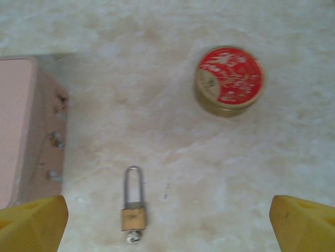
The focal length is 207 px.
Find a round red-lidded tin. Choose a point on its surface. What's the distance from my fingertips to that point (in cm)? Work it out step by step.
Where the fingertips would meet: pixel (168, 206), depth ≈ 9.3 cm
Round red-lidded tin: pixel (229, 80), depth ≈ 28.3 cm
Forward = object depth - fingertip depth = 28.3 - 9.3 = 19.0 cm
Right of the fingertips ≈ 8.5 cm
Down from the fingertips ≈ -10.1 cm
Distance = √(forward² + right² + down²) = √(19.0² + 8.5² + (-10.1)²) = 23.1 cm
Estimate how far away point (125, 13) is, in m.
0.37
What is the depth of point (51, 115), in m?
0.27
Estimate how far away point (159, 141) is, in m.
0.30
